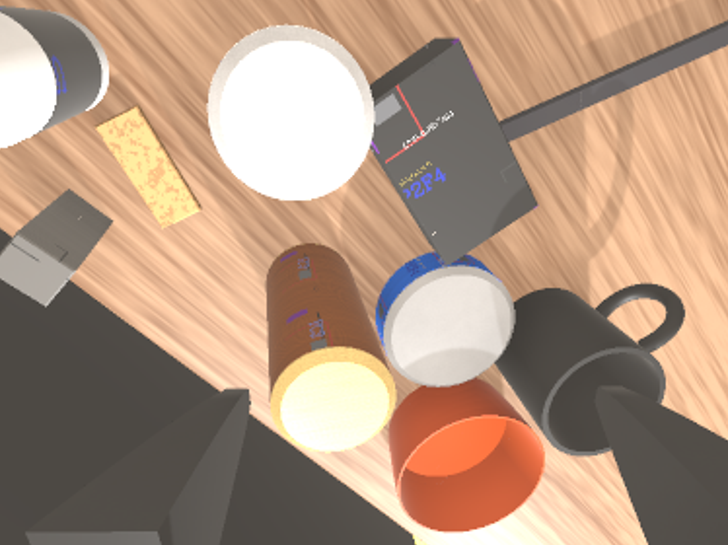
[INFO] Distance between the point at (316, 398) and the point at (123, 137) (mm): 172 mm
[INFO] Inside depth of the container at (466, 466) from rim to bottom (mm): 52 mm
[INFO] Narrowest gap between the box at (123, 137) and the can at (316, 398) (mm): 50 mm
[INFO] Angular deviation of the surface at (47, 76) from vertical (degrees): 1°
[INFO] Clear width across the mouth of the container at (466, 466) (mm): 101 mm
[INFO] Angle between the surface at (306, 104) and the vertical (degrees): 90°
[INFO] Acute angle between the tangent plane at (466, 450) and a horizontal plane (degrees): 0°
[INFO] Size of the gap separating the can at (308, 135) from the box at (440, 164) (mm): 8 mm
